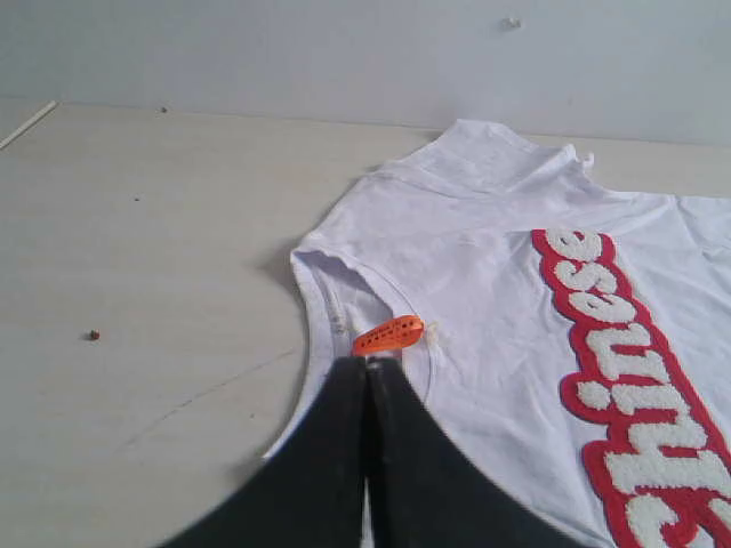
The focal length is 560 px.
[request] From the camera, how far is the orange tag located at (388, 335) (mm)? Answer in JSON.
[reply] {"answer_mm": 355}
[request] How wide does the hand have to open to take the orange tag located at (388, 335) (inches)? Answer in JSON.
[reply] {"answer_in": 0.7}
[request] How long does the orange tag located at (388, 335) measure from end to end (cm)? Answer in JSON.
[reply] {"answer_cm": 4.9}
